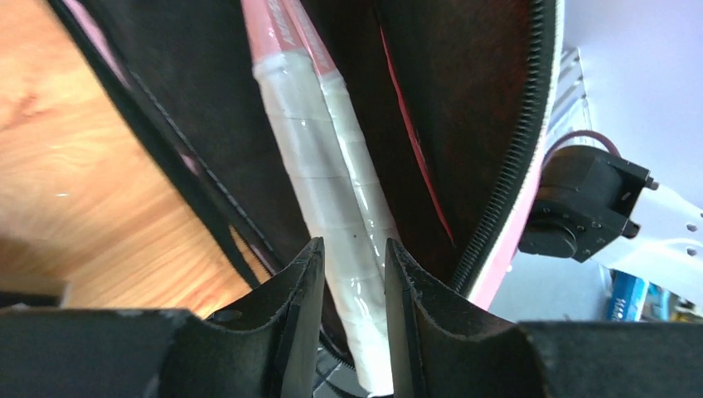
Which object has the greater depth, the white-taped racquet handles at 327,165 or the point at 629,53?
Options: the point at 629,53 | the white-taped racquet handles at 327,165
the point at 629,53
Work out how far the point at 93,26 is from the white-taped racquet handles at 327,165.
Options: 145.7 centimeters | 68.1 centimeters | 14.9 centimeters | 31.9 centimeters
14.9 centimeters
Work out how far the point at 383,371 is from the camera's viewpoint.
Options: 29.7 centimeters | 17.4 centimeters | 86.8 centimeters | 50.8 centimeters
17.4 centimeters
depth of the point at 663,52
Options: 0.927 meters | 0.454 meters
0.454 meters
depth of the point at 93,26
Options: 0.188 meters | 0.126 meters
0.188 meters
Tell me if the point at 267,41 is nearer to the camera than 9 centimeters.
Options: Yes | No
No
